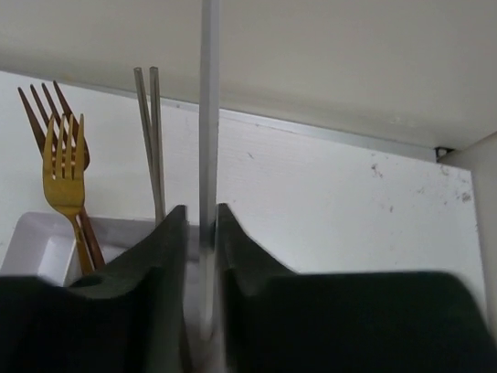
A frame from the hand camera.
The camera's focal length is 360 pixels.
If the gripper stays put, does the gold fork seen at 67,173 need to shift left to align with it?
nope
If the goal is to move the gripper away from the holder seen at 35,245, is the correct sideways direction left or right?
right
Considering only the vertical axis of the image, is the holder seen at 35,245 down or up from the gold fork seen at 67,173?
down
